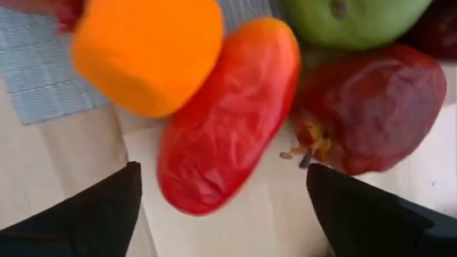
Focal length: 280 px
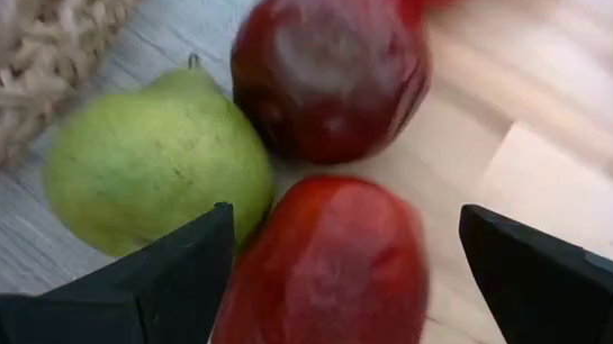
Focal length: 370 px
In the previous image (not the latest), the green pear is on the right.
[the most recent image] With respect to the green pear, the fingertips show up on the right side of the frame.
